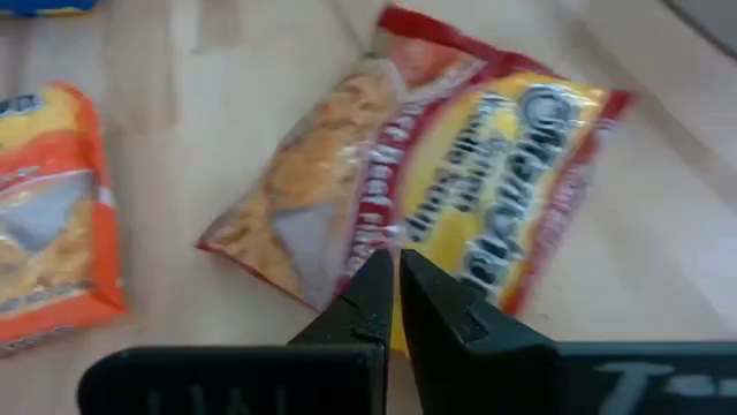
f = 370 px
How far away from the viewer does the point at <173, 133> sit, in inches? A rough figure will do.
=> 7 inches
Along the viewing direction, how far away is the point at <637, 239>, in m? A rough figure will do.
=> 0.14 metres
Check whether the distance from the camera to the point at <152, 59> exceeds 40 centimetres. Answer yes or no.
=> no
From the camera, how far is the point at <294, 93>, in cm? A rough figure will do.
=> 19 centimetres
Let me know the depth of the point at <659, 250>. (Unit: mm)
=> 141 millimetres
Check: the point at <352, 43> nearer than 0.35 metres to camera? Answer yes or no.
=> yes
